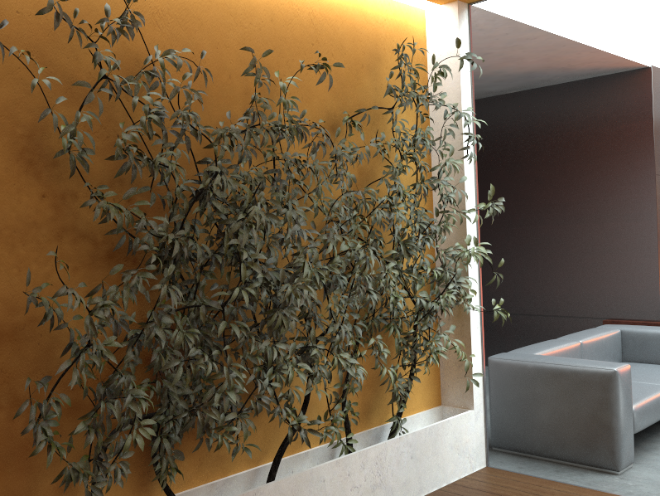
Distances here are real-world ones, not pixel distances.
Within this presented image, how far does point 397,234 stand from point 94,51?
1933 millimetres

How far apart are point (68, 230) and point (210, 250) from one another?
598 mm

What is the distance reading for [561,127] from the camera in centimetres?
760

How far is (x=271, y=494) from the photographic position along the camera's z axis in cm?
345

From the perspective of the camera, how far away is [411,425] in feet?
15.1

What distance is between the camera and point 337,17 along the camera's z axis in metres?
4.22

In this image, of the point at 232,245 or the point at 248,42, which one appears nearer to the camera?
the point at 232,245

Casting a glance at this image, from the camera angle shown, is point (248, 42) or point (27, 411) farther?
point (248, 42)

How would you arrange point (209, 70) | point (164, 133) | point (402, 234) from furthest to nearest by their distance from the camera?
point (402, 234) > point (209, 70) > point (164, 133)

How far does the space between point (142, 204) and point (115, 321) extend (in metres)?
0.48

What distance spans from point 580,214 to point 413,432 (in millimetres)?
4090

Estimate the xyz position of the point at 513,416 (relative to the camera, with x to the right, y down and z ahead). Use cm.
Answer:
(125, 114, 502)

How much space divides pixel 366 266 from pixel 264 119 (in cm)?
87

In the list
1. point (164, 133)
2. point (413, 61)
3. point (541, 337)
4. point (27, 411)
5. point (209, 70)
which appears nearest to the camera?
point (27, 411)

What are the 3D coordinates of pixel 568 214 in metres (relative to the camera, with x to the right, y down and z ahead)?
(2.44, -0.34, 7.59)

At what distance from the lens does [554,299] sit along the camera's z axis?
7.73 m

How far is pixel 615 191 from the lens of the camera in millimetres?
7243

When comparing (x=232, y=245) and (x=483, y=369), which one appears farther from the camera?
(x=483, y=369)

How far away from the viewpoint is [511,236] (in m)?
8.04

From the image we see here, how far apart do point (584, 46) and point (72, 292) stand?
196 inches

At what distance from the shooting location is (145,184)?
10.7 ft

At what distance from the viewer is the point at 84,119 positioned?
116 inches

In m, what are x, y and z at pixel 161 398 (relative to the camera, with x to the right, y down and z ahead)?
(-0.71, 0.63, 3.07)
